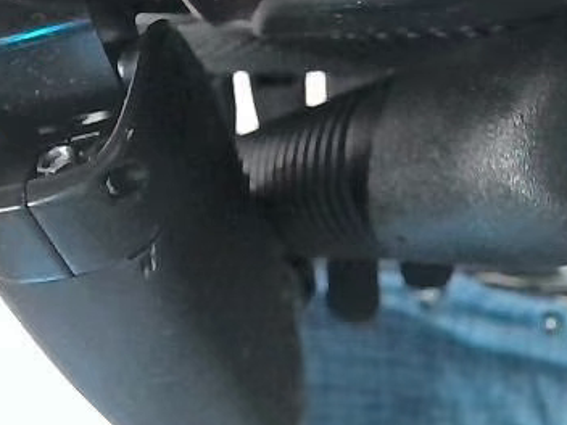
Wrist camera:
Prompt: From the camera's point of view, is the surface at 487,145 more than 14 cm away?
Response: No

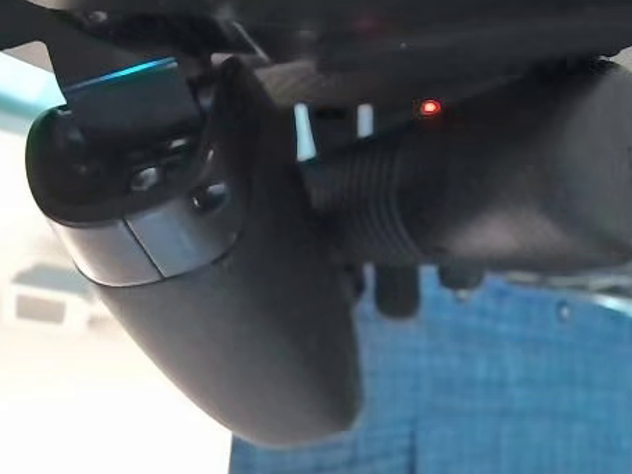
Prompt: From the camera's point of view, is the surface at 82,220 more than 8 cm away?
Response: No

